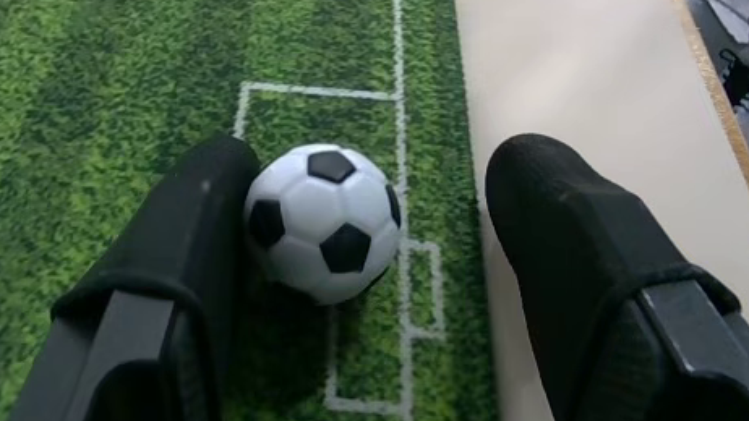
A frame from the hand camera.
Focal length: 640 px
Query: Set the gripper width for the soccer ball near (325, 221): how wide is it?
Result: 2.2 cm.
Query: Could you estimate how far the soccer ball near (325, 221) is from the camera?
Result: 8.6 cm.
